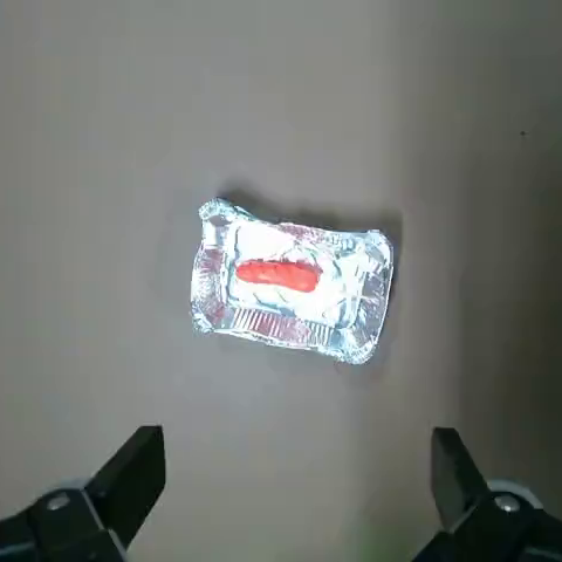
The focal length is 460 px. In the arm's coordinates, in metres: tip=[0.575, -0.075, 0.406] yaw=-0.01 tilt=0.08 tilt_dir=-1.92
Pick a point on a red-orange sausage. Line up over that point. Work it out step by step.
Red-orange sausage: pixel (295, 275)
Where the gripper would land: (332, 265)
Gap right in the picture ~ -0.042 m
Gap up in the picture ~ -0.011 m
Picture right, in the arm's axes = (cos(yaw), sin(yaw)) = (cos(-0.01), sin(-0.01)) = (1.000, -0.010)
Picture up, in the arm's axes = (-sin(yaw), cos(yaw)) = (0.010, 1.000)
Move = gap right * picture right + gap up * picture up = -0.042 * (1.000, -0.010) + (-0.011) * (0.010, 1.000) = (-0.042, -0.011) m
Goal = tip + move = (0.575, -0.075) + (-0.042, -0.011) = (0.533, -0.086) m
Length of the move = sqrt((-0.042)**2 + (-0.011)**2) = 0.043 m
Lined up before the move (within 0.02 m)? 0.043 >= 0.02, so no
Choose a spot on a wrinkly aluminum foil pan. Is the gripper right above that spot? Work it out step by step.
Wrinkly aluminum foil pan: pixel (335, 321)
Where the gripper would land: (332, 265)
Gap right in the picture ~ 0.004 m
Gap up in the picture ~ -0.069 m
Picture right, in the arm's axes = (cos(yaw), sin(yaw)) = (cos(-0.01), sin(-0.01)) = (1.000, -0.010)
Picture up, in the arm's axes = (-sin(yaw), cos(yaw)) = (0.010, 1.000)
Move = gap right * picture right + gap up * picture up = 0.004 * (1.000, -0.010) + (-0.069) * (0.010, 1.000) = (0.003, -0.069) m
Goal = tip + move = (0.575, -0.075) + (0.003, -0.069) = (0.578, -0.144) m
Length of the move = sqrt(0.003**2 + (-0.069)**2) = 0.069 m
Lined up (within 0.02 m)? 0.069 >= 0.02, so no
